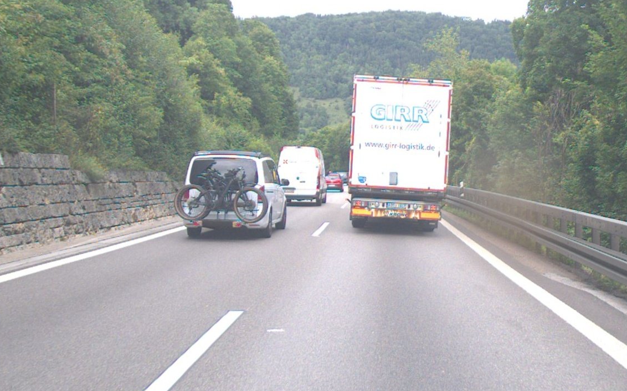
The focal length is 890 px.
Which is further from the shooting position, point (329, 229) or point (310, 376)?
point (329, 229)

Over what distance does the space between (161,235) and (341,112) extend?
207 inches

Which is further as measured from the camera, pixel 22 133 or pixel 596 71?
pixel 596 71

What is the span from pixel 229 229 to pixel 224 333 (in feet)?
32.0

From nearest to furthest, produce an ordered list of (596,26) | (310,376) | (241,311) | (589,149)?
1. (310,376)
2. (241,311)
3. (596,26)
4. (589,149)

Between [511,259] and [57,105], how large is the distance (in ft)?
33.9

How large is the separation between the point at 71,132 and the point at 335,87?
20.6ft

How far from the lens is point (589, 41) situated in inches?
1209

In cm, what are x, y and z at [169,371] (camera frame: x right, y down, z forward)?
(-109, 128, 700)

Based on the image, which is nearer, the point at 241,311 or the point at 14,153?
the point at 241,311

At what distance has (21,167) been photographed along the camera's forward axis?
17151 mm

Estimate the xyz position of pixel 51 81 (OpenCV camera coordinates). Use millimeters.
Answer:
(-5532, -2319, 19640)

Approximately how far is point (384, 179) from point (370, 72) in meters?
2.56

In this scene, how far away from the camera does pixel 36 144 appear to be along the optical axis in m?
18.5

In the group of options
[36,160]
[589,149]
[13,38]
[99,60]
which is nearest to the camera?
[13,38]

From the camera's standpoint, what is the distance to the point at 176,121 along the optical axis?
100 feet

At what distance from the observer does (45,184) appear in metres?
18.2

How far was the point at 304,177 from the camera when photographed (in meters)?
39.1

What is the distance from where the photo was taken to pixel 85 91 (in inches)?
911

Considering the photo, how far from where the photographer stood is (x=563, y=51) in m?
32.1

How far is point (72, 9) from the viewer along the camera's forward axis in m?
21.0

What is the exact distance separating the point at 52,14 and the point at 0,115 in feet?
16.0

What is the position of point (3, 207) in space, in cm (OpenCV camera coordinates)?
(-527, 18, 1593)
